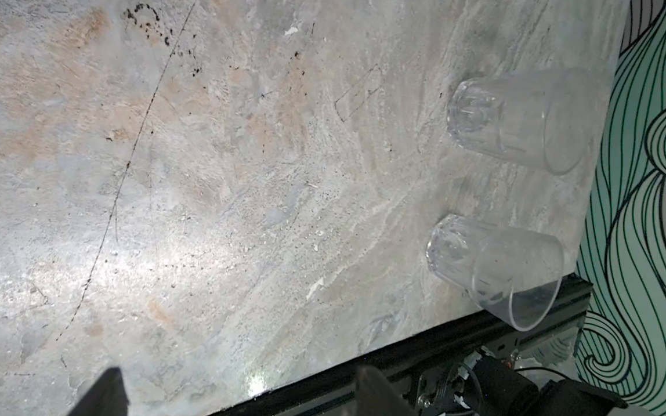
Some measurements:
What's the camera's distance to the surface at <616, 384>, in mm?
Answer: 758
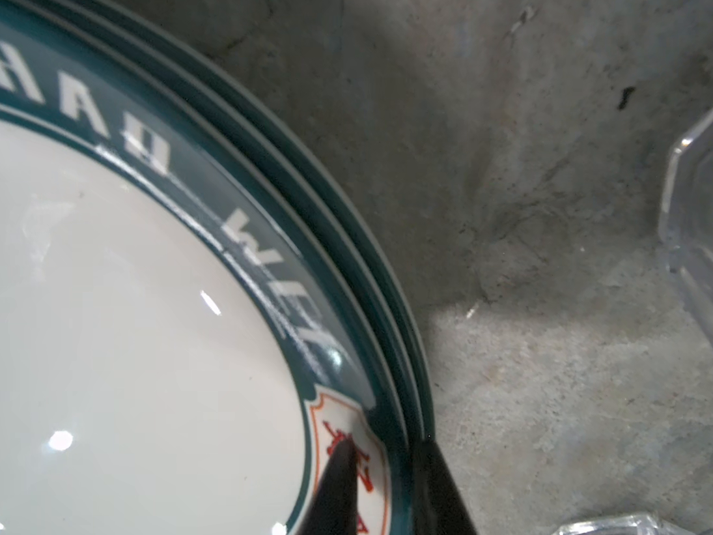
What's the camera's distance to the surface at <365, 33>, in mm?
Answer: 88
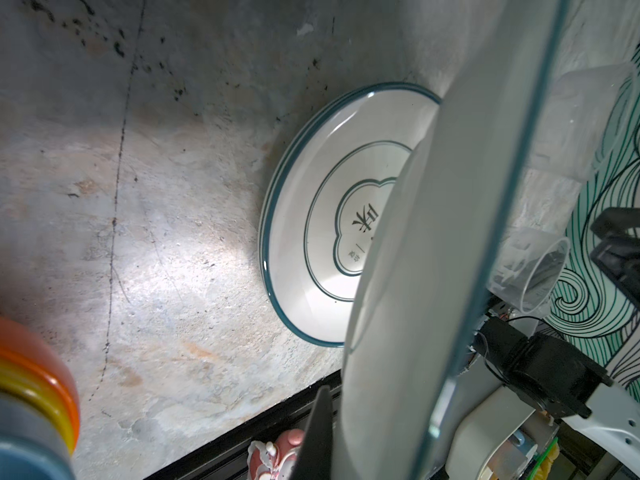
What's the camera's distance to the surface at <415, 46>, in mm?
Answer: 200
